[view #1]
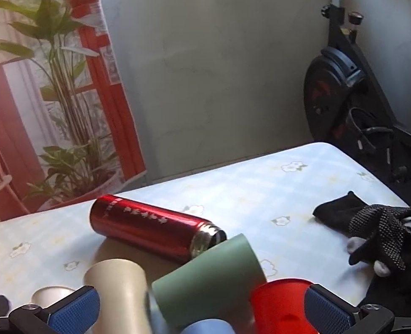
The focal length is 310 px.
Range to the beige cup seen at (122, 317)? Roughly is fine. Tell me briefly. Roughly 27 centimeters.
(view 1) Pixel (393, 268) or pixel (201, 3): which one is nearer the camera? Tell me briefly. That's pixel (393, 268).
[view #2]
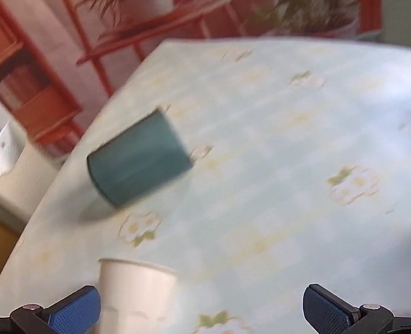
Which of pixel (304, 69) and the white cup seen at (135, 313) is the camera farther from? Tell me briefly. Pixel (304, 69) is farther.
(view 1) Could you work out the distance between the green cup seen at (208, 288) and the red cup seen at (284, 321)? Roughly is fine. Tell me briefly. It's about 8 centimeters.
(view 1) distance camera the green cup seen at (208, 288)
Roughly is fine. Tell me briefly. About 28 centimeters from the camera.
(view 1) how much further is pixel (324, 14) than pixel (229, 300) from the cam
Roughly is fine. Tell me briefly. My estimate is 78 centimeters.
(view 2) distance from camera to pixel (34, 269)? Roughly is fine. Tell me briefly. Somewhere near 33 centimeters.
